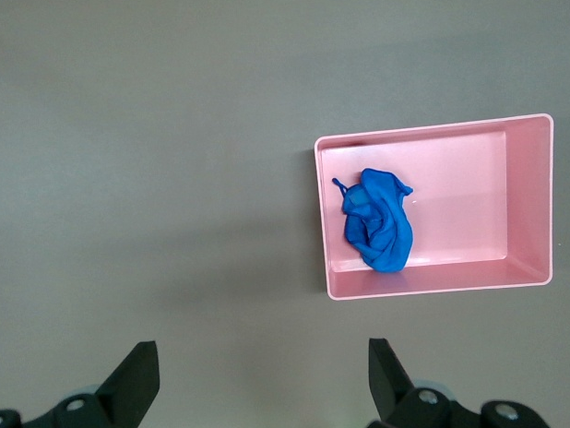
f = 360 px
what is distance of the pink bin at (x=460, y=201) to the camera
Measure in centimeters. 59.3
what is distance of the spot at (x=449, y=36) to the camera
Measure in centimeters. 55.9
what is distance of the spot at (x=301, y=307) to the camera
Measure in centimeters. 64.7
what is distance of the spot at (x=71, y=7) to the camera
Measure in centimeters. 60.2
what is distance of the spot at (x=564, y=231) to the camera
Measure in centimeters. 58.8
